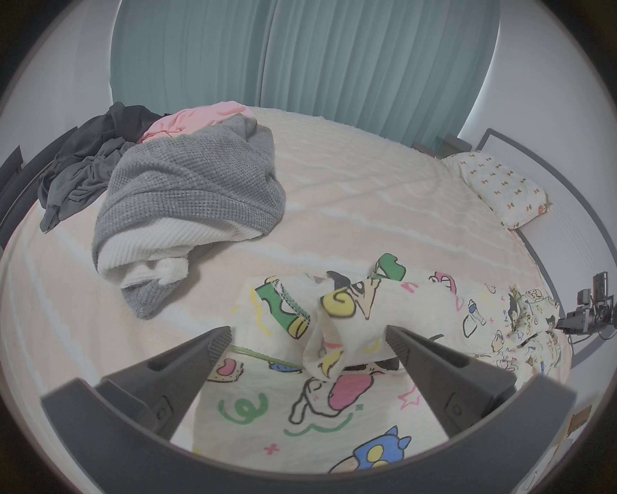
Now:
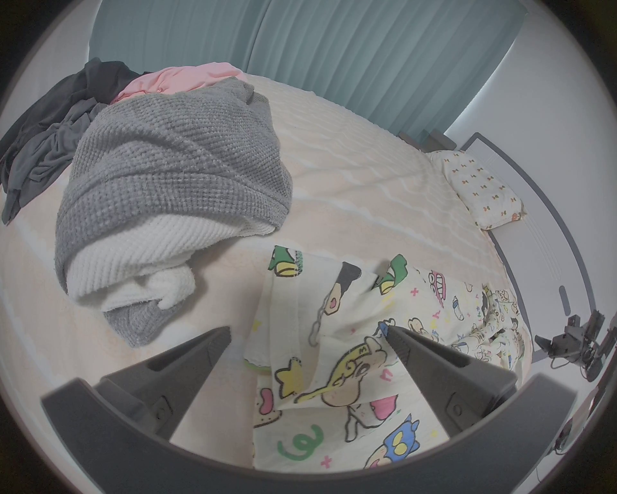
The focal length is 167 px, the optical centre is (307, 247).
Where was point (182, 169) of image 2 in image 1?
[180, 187]
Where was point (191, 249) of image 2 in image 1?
[186, 244]
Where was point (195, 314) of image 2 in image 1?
[188, 298]
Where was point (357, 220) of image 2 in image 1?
[348, 225]
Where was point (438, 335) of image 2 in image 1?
[445, 339]
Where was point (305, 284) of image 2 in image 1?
[285, 281]
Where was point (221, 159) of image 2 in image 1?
[211, 179]
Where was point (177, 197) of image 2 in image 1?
[177, 206]
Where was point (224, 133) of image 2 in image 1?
[214, 161]
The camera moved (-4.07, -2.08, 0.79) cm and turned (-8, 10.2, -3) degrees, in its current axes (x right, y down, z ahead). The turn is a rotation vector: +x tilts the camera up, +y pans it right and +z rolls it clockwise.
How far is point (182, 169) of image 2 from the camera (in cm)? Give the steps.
In image 1: (180, 187)
Lens distortion: too large to triangulate
Depth ≈ 6.2 cm
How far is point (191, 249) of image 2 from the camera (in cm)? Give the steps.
In image 1: (186, 244)
Lens distortion: too large to triangulate
Depth ≈ 7.5 cm
